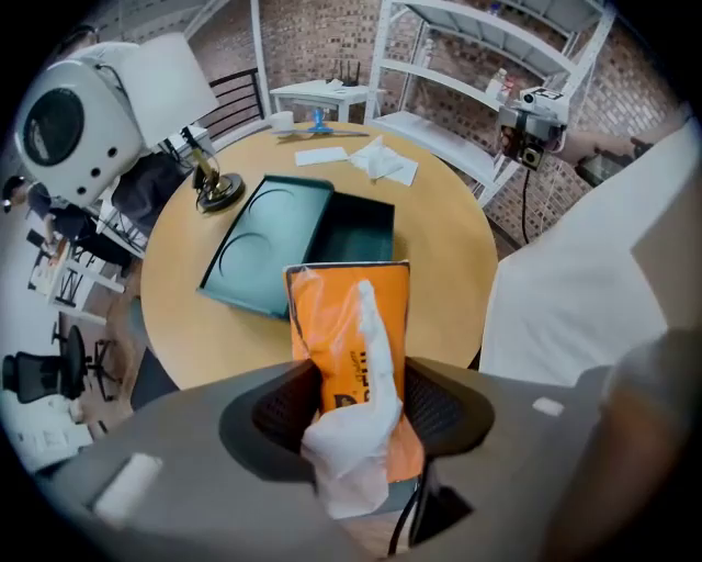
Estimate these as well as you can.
What distance separates the teal tray from the camera? No need to be exact.
Looks like 246 millimeters.
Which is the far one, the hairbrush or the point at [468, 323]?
No hairbrush in view, so I can't say.
